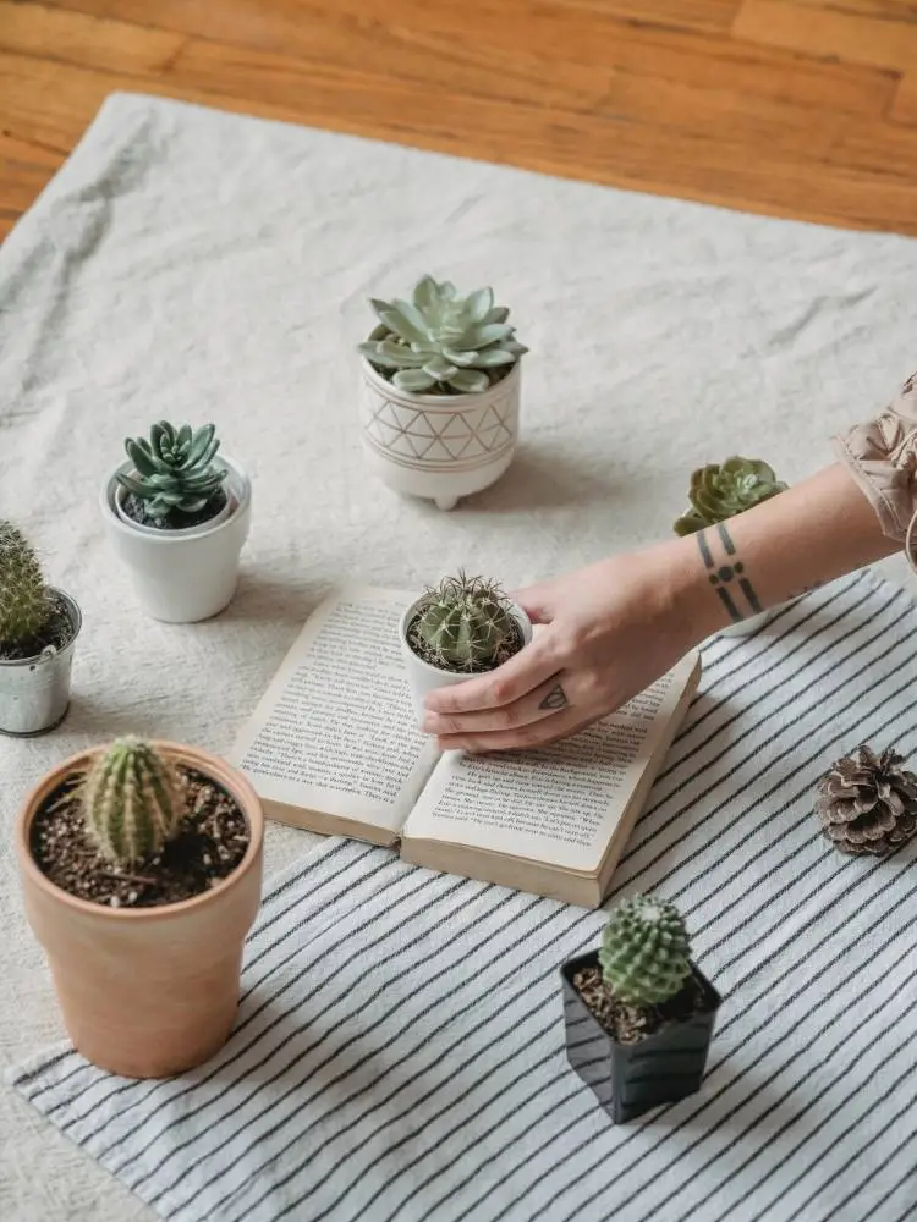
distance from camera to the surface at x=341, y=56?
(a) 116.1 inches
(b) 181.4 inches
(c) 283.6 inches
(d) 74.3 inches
d
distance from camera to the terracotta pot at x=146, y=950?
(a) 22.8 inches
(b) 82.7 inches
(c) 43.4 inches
c
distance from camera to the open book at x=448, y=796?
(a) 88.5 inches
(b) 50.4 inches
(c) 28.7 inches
b
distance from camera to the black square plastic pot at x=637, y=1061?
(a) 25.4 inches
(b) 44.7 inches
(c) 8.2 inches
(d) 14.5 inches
b
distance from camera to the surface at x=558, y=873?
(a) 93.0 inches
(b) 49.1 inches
b
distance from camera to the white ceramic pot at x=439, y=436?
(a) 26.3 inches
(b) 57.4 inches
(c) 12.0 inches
b
